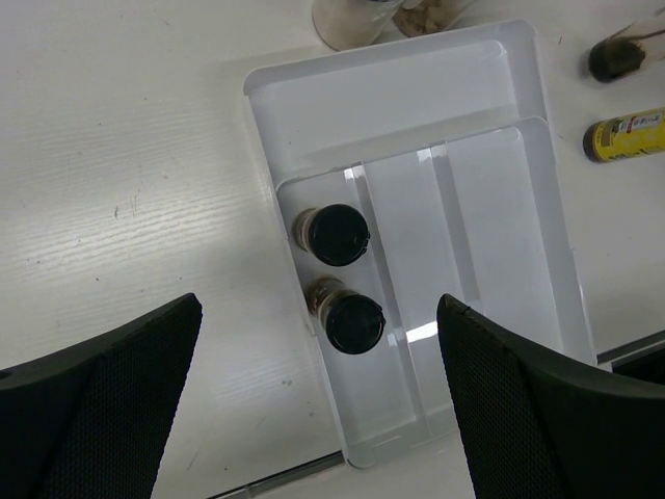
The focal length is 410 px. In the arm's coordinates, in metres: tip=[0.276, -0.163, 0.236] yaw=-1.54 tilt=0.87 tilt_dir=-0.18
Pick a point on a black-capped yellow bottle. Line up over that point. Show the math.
Black-capped yellow bottle: pixel (631, 135)
Where the gripper would land: (268, 261)
Gap right in the picture ~ 0.334 m
Gap up in the picture ~ 0.119 m
Picture right, in the arm's axes = (cos(yaw), sin(yaw)) = (cos(-1.54), sin(-1.54)) = (0.031, -1.000)
Picture up, in the arm's axes = (-sin(yaw), cos(yaw)) = (1.000, 0.031)
Move = gap right * picture right + gap up * picture up = 0.334 * (0.031, -1.000) + 0.119 * (1.000, 0.031) = (0.129, -0.330) m
New position = tip + move = (0.276, -0.163) + (0.129, -0.330) = (0.405, -0.493) m
Length of the move = sqrt(0.129**2 + (-0.330)**2) = 0.354 m
Lined up before moving (within 0.02 m)? 0.354 >= 0.02, so no
